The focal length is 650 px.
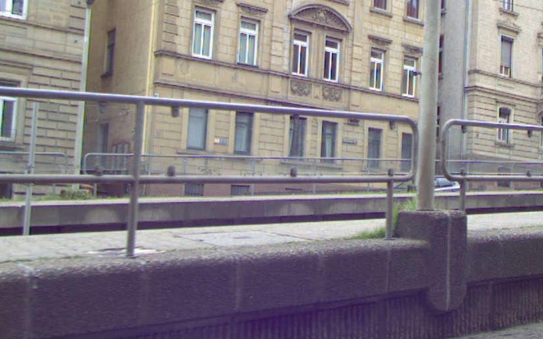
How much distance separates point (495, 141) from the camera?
33.9m

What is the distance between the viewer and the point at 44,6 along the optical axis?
70.7ft

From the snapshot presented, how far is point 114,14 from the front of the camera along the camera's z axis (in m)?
28.0

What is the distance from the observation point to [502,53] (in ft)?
113

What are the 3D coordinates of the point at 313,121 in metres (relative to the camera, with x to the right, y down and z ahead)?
(1.82, -1.96, 27.53)

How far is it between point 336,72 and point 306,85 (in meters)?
1.81

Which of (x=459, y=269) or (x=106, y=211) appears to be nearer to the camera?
(x=459, y=269)

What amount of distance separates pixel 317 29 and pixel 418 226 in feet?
77.4

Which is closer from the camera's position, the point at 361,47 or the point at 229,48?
the point at 229,48

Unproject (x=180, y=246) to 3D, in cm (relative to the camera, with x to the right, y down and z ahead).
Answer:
(-57, 46, 409)

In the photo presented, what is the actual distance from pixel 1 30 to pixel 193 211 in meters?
12.0

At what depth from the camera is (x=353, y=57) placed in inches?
1128

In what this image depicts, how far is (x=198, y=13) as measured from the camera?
82.4 ft

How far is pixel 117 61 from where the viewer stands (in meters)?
27.3

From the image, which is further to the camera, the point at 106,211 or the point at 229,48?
the point at 229,48

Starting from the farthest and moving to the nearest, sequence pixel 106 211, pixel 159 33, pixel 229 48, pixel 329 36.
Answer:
1. pixel 329 36
2. pixel 229 48
3. pixel 159 33
4. pixel 106 211

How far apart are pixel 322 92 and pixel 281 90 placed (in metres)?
2.09

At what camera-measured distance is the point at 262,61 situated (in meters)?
26.2

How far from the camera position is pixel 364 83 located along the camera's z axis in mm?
29112

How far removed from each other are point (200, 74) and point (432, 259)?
20.6 m

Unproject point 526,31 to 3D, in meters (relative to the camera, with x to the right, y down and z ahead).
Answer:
(14.08, -7.34, 35.53)

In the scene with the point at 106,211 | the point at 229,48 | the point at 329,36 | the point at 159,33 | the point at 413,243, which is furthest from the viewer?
the point at 329,36

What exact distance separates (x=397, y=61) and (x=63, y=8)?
1542 cm
